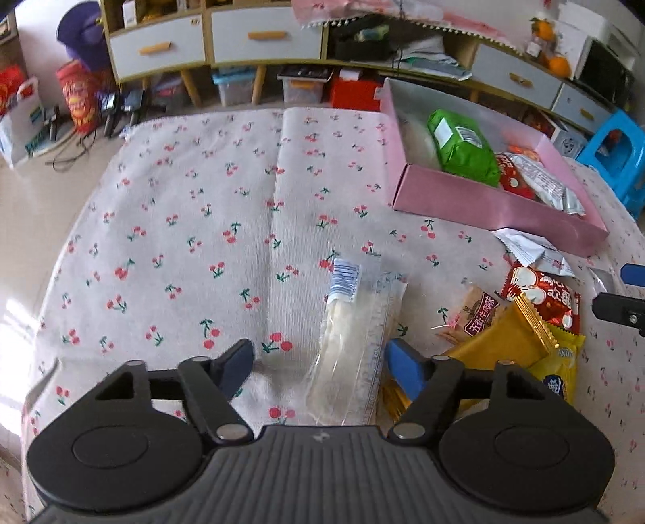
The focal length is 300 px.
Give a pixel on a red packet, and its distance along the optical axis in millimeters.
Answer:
[540,294], 183 millimeters

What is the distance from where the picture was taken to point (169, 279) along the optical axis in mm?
190

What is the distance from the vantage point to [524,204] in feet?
0.67

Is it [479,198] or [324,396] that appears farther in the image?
[479,198]

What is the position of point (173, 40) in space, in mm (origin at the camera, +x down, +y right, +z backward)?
(-791, -491, -687)

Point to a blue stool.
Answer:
[616, 161]

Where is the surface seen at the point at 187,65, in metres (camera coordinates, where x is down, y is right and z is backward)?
(-0.733, -0.464, -0.787)

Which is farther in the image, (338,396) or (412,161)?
(412,161)

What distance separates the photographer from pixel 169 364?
158 millimetres

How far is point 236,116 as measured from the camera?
12.39 inches

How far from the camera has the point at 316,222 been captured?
0.23 m

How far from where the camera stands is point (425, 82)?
0.90 metres

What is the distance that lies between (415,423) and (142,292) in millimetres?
190

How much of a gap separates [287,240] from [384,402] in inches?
5.01

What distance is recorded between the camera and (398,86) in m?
0.31

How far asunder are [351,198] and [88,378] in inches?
9.49

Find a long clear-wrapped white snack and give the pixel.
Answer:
(355,334)

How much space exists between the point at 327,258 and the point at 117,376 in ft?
0.51

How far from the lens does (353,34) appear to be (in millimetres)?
741

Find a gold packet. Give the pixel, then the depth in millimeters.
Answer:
(503, 343), 142 millimeters

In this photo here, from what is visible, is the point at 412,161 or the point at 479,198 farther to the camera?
the point at 412,161

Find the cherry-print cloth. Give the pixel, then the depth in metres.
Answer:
[181, 241], 0.209 metres
